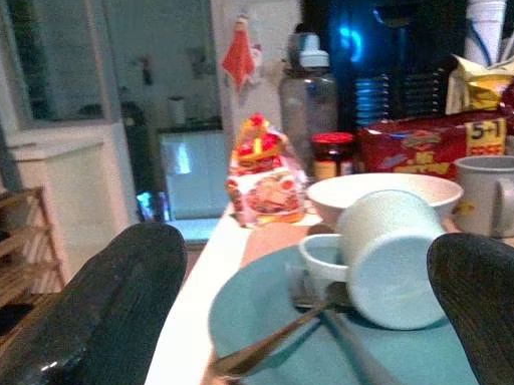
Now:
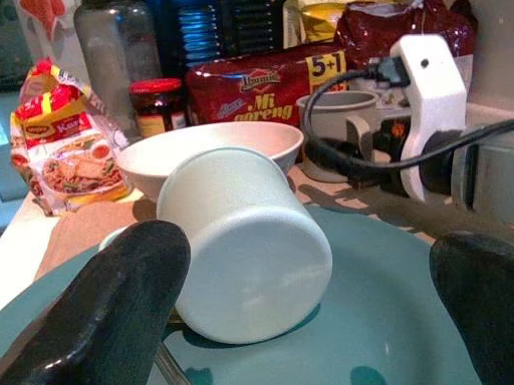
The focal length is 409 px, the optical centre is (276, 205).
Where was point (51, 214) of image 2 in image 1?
[244, 226]
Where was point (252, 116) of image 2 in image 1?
[411, 169]
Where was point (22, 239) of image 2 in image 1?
[225, 241]
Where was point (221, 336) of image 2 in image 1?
[379, 319]
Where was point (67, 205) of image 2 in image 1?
[256, 221]
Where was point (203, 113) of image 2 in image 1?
[369, 163]
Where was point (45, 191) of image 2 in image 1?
[244, 209]
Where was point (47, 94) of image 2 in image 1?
[258, 139]
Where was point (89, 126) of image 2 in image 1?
[281, 165]
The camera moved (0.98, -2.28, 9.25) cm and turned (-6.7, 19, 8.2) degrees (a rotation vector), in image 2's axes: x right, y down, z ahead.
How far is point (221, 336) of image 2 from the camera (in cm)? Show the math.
Same point in image 1: (379, 319)
Lens distortion: small
Corrected for the turn = (379, 319) rotated by (6.7, -19, -8.2) degrees = (252, 260)
Shift in y = 260 - 336 = -76 px
Pixels from centre = 260 - 205 = 55 px
Depth = (focal length × move down - pixels from centre × move ahead) / shift = (409 × (-2.28) - 55 × 9.25) / (-76) = (-932.52 - 508.75) / (-76) = -1441.27 / (-76) = 19.0 cm
